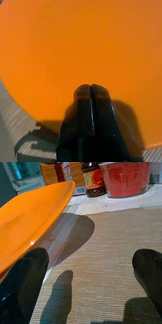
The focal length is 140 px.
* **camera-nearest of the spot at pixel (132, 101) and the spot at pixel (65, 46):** the spot at pixel (132, 101)
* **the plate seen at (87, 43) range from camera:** 0.13 m
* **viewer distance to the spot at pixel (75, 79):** 0.12 m
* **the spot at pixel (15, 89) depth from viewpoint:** 0.13 m
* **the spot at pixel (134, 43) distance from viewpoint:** 0.12 m
